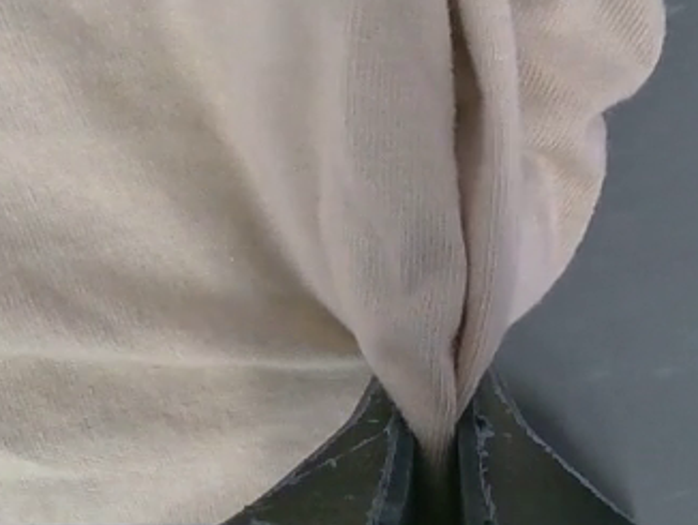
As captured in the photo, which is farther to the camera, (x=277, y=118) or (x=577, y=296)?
(x=577, y=296)

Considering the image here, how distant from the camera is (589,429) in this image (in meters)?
0.164

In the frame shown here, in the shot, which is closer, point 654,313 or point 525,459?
point 525,459

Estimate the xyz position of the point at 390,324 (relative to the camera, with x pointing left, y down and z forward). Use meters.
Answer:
(-0.006, 0.008, 0.112)

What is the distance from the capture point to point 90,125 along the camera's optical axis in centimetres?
13.8

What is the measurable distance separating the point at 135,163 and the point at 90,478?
0.055 metres

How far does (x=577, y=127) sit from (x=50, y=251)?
86mm

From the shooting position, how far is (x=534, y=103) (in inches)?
4.88

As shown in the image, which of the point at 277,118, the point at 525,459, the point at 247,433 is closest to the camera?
the point at 525,459

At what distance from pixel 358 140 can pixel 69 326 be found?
0.212 feet

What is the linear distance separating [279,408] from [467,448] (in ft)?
0.189

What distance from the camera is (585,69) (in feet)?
0.404

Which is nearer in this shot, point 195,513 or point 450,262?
point 450,262

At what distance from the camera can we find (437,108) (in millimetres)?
106

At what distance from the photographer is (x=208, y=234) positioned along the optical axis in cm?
14.2

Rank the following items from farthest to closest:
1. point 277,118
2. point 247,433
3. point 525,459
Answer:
point 247,433
point 277,118
point 525,459

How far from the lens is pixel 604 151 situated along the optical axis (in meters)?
0.132

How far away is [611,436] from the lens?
164 mm

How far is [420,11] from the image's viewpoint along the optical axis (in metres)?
0.104

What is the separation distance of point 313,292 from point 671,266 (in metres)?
0.067

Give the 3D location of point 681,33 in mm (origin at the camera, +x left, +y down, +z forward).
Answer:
(-56, -39, 136)

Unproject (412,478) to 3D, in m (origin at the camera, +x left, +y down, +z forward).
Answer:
(-0.007, 0.023, 0.091)

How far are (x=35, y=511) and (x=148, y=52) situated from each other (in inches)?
3.23
